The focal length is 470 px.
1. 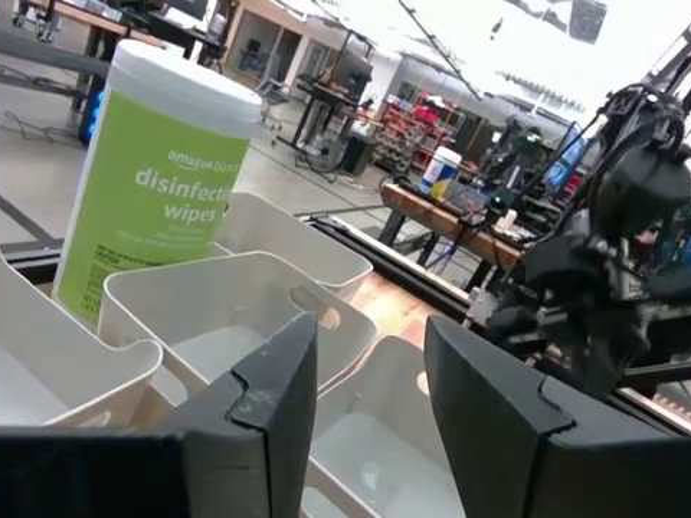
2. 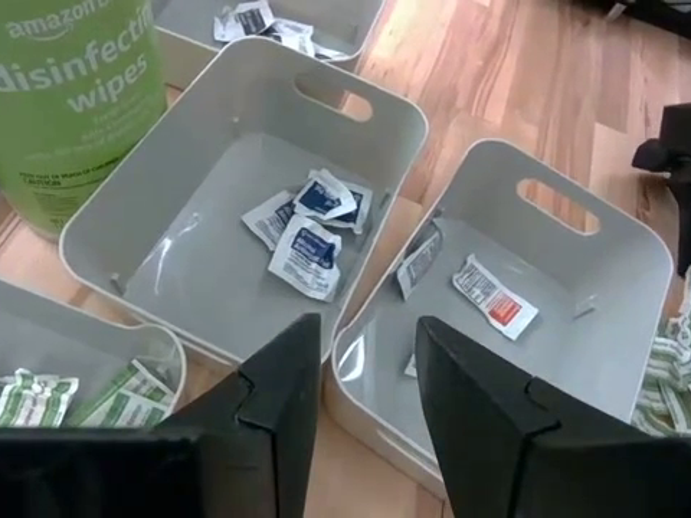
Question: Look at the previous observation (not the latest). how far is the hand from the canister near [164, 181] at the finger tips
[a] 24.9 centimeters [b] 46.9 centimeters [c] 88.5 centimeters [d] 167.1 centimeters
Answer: [a] 24.9 centimeters

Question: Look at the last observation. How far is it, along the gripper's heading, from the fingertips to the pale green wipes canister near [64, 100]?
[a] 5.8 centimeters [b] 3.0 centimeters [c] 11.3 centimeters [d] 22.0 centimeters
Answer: [c] 11.3 centimeters

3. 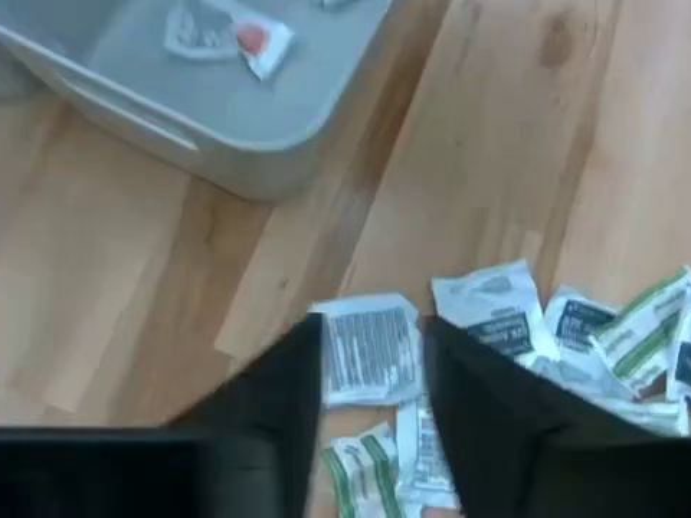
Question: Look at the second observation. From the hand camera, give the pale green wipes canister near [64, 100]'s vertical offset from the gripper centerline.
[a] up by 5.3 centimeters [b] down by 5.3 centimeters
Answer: [a] up by 5.3 centimeters

